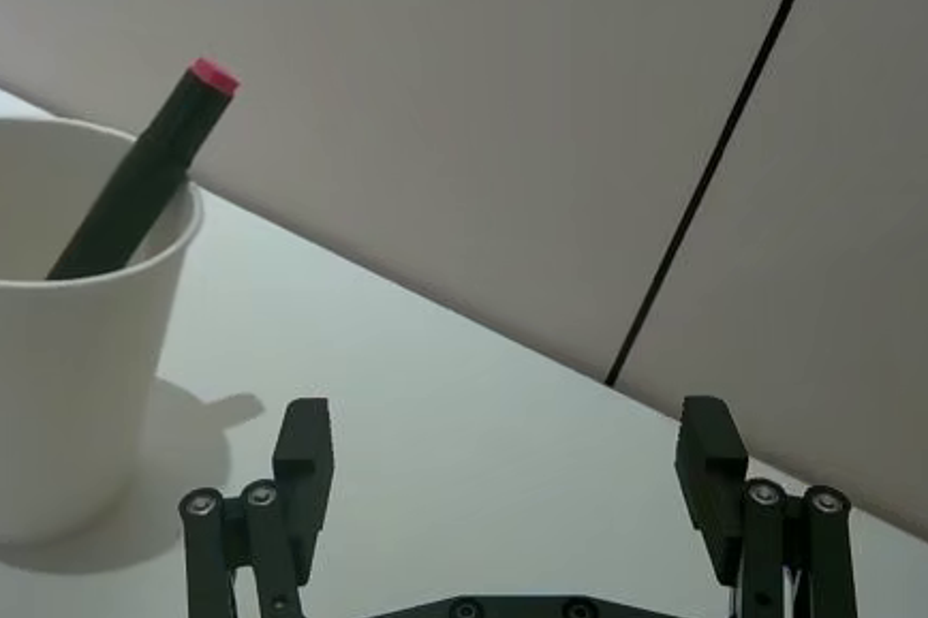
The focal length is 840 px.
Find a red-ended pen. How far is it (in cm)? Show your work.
Location: (152, 170)
Opposite edges: (120, 162), (171, 198)
Size in the image = √((171 − 120)² + (198 − 162)²) = 62 px
Physical size ≈ 1.7 cm
Depth = focal length × physical size / size in the image = 840 × 1.7 / 62 = 23.0 cm
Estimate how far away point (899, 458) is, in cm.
38.0
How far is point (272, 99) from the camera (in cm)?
42.7
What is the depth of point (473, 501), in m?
0.328
